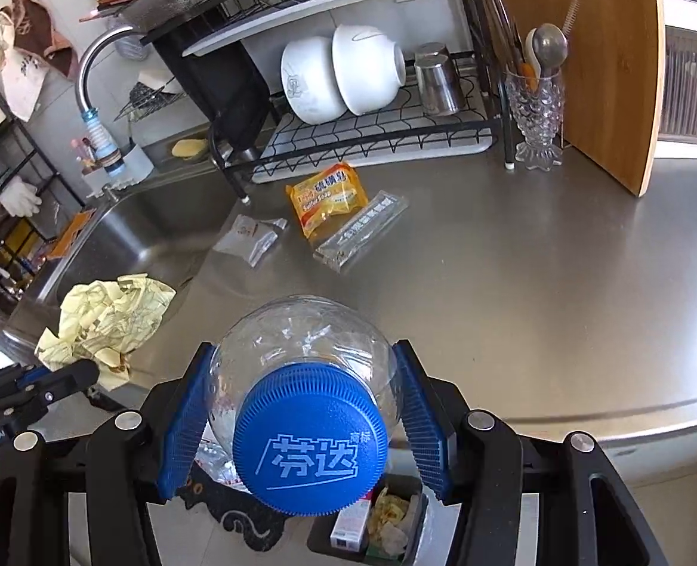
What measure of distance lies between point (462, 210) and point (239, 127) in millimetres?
390

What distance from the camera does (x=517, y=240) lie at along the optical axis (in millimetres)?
361

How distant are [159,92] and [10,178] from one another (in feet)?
2.610

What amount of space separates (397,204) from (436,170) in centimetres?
8.2

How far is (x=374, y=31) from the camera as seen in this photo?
0.442 metres

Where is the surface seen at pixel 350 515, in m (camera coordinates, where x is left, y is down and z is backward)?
(-0.019, 0.474, -0.643)

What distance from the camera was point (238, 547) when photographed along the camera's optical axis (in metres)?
0.916

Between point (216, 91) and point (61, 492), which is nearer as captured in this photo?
point (61, 492)

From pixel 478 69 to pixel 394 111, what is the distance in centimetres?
17.6

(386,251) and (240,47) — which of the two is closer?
(386,251)

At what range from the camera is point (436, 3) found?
0.462m

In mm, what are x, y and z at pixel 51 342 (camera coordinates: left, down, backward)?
(189, 43, -178)

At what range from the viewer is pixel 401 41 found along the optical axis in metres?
0.531

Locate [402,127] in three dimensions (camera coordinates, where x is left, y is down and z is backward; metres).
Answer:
(-0.081, -0.218, -0.485)

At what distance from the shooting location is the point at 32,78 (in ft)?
1.868

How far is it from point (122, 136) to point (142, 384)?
2.440ft

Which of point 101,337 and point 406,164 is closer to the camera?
point 101,337

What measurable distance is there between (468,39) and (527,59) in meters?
0.219

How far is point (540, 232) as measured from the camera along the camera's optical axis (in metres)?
0.357

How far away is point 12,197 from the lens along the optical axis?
0.770m

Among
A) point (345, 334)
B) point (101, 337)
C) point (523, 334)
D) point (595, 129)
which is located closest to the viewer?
point (345, 334)

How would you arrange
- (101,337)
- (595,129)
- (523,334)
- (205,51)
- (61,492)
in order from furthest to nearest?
(205,51), (595,129), (523,334), (101,337), (61,492)

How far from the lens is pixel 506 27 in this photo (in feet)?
1.046
